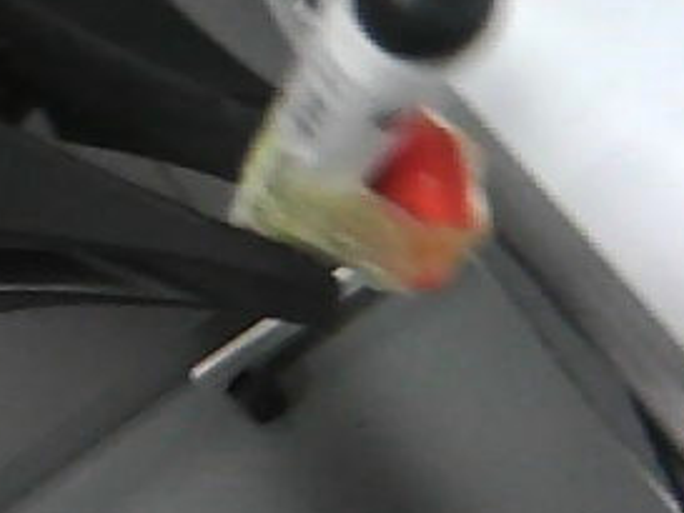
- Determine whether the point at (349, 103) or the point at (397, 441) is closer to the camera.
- The point at (349, 103).
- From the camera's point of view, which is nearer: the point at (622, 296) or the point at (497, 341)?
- The point at (622, 296).
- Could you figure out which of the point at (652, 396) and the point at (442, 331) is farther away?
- The point at (442, 331).
